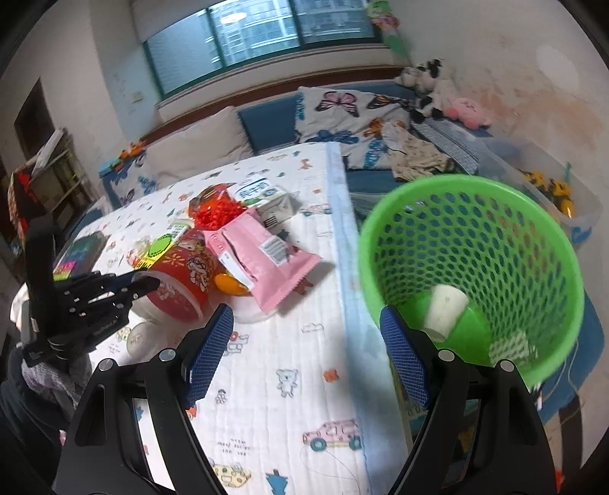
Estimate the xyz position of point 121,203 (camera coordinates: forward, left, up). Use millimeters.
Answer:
(1260, 1306, 298)

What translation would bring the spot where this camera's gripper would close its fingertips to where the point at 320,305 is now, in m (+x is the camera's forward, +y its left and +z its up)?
(0.100, -0.013, -0.023)

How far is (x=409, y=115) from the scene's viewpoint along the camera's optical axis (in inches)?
39.37

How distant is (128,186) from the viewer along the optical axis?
1167mm

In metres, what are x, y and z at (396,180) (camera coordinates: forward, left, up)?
(0.884, -0.370, 0.265)

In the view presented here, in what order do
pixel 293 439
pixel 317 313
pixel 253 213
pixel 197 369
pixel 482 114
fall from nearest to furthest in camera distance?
pixel 197 369, pixel 293 439, pixel 317 313, pixel 253 213, pixel 482 114

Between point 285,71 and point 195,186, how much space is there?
154.7cm

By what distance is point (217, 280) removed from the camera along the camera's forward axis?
0.246 meters

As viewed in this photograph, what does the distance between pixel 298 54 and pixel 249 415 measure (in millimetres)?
2052

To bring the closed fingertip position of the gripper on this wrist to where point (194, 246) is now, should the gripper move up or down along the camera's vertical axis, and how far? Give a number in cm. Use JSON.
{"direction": "up", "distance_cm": 3.5}

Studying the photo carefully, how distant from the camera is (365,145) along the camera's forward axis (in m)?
0.987

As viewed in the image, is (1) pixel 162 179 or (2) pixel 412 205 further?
(1) pixel 162 179

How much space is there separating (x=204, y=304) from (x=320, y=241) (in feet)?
0.518

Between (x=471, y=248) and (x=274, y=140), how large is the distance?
1.140 meters

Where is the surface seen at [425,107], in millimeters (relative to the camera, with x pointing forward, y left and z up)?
(923, -600, 693)

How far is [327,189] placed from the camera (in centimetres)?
37.8

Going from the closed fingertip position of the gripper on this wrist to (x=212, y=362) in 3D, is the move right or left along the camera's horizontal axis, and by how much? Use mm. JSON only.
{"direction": "left", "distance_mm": 40}

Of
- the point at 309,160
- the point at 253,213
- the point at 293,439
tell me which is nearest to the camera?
the point at 293,439

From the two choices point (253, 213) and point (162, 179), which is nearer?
point (253, 213)

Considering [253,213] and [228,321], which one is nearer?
[228,321]

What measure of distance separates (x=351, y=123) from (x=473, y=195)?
0.916 meters

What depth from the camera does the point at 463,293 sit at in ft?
1.088

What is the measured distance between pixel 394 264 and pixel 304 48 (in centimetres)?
199.4

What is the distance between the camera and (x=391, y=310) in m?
0.100

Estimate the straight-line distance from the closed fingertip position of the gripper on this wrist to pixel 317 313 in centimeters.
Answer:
10.0

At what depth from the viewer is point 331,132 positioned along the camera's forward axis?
1039mm

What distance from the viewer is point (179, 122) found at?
1.316 metres
